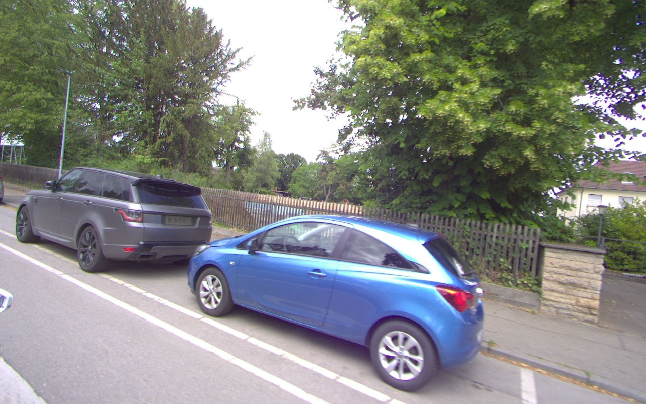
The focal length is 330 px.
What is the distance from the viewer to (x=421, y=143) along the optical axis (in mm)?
7061

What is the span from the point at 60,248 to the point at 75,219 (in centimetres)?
179

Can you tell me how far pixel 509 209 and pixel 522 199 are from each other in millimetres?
318

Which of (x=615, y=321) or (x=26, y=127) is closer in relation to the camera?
(x=615, y=321)

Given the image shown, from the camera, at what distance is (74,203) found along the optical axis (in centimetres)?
590

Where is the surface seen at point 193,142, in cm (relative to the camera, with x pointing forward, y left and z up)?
(1991, 782, 396)

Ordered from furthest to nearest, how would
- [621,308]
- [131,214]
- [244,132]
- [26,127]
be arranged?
[244,132]
[26,127]
[621,308]
[131,214]

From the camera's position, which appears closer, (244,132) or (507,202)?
(507,202)

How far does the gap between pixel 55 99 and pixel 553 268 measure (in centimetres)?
2394

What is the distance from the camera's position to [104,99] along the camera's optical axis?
62.7ft

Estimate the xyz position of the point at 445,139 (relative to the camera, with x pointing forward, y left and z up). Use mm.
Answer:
(5724, -2092, 1179)

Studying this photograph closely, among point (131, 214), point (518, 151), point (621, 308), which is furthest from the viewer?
point (621, 308)

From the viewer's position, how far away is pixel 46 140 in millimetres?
19135

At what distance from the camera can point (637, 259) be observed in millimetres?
15683

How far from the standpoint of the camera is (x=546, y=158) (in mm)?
6158

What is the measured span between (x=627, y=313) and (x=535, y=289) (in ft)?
7.93

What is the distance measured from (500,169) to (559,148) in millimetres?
1046

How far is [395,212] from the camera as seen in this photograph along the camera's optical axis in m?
7.73

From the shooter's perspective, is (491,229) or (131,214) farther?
(491,229)

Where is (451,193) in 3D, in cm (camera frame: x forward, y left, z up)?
(749, -287, 38)

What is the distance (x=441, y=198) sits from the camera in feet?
25.0

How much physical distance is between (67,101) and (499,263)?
22.8 metres

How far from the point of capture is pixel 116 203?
17.6ft
